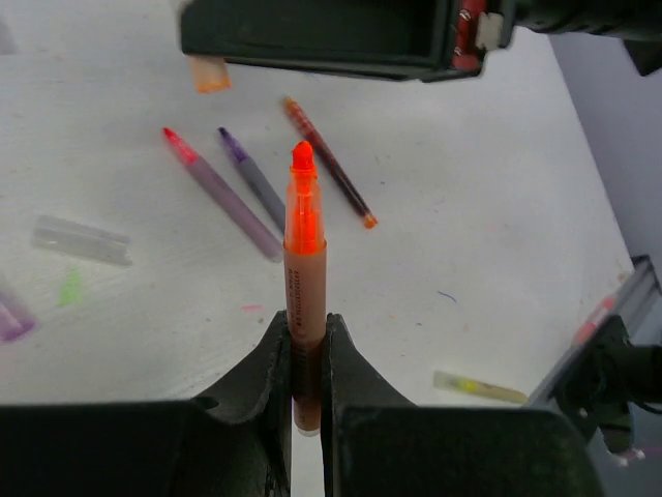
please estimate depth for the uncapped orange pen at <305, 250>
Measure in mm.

About 97 mm

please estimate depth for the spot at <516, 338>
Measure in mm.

About 407 mm

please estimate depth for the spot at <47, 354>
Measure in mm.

About 186 mm

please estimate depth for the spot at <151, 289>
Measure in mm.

About 218 mm

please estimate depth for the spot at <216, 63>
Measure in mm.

About 131 mm

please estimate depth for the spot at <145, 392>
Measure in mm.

About 206 mm

